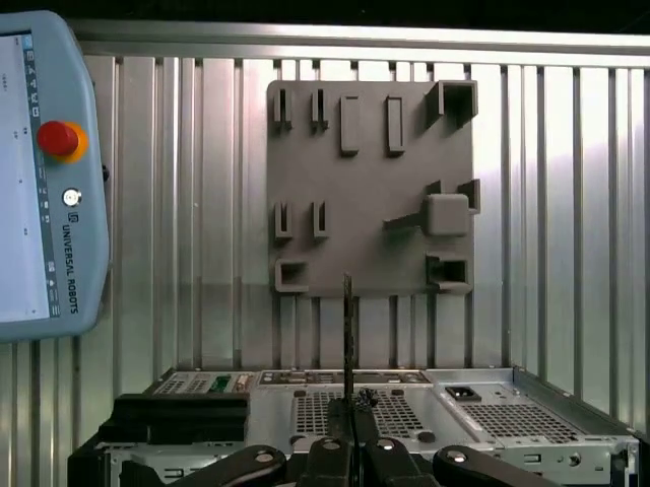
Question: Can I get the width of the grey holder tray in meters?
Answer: 0.202 m

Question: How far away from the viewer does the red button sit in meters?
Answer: 0.338 m

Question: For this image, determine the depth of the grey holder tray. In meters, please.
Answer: 0.405 m

